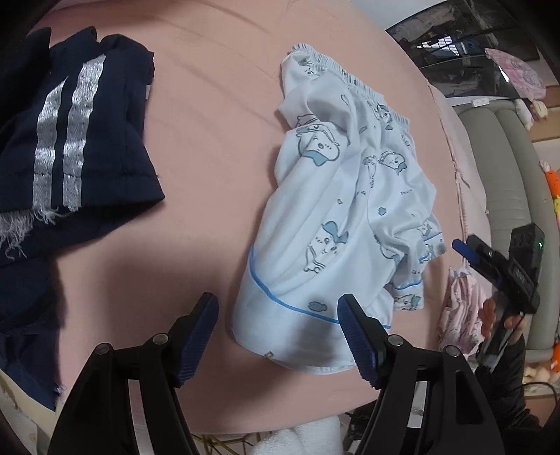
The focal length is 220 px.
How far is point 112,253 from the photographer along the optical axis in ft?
0.377

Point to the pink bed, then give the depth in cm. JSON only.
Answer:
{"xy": [210, 157], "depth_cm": 15.4}

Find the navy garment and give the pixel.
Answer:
(70, 147)

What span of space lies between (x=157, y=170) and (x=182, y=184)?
0.073ft

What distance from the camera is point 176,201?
0.460 ft

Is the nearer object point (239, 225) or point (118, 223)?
point (118, 223)

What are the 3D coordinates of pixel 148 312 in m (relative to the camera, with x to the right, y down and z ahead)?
(-0.087, 0.049, 0.124)

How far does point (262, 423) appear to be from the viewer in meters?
0.156

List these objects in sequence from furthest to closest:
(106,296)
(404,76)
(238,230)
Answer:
1. (404,76)
2. (238,230)
3. (106,296)

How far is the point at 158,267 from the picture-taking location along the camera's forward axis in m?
0.131

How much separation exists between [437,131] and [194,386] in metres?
0.907

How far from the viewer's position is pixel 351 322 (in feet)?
0.298

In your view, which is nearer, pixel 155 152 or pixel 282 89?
pixel 155 152

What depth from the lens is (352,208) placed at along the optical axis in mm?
165

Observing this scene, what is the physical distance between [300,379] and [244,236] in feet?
0.488

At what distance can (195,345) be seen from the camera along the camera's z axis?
0.076m

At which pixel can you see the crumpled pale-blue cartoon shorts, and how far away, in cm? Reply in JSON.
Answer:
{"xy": [346, 217], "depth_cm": 16.4}

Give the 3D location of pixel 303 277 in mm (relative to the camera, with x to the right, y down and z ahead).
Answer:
(19, 25, 146)

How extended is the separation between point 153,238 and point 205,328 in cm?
7.8

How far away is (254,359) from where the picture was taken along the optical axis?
0.160 metres
